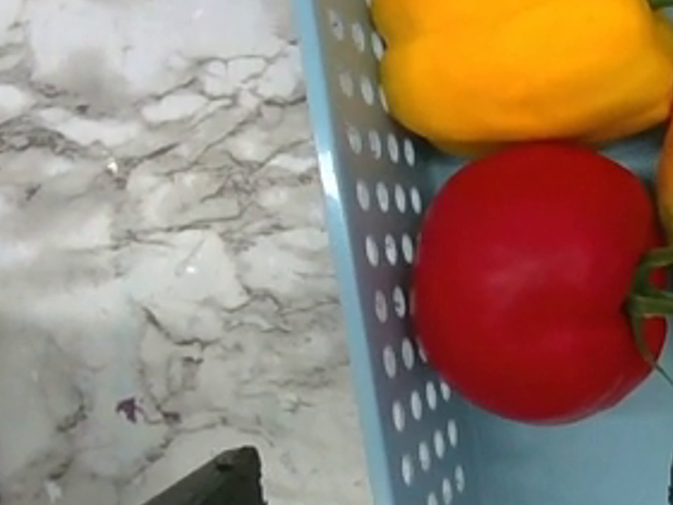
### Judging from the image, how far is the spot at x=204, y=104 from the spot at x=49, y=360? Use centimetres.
roughly 11.2 centimetres

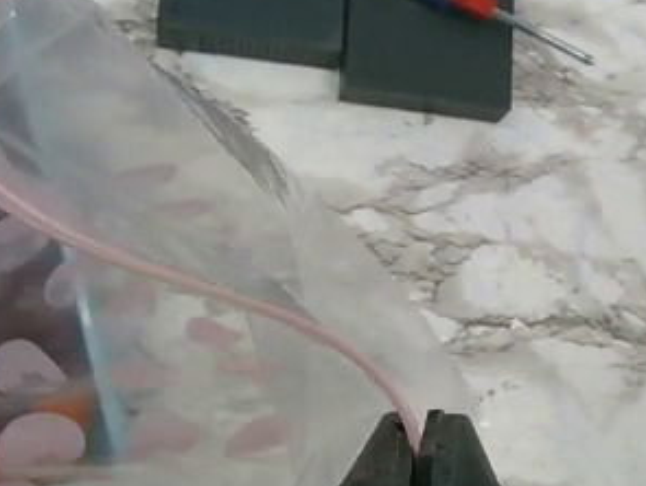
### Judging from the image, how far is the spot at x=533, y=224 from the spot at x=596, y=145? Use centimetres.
roughly 7.1 centimetres

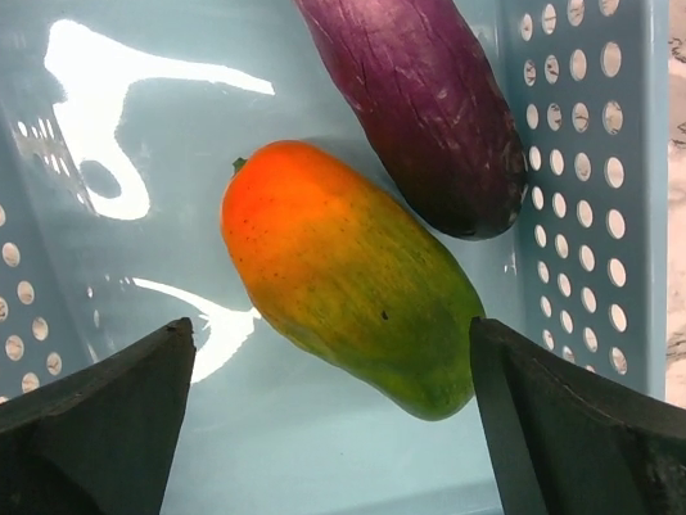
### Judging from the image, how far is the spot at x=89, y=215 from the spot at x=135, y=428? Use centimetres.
roughly 12.1 centimetres

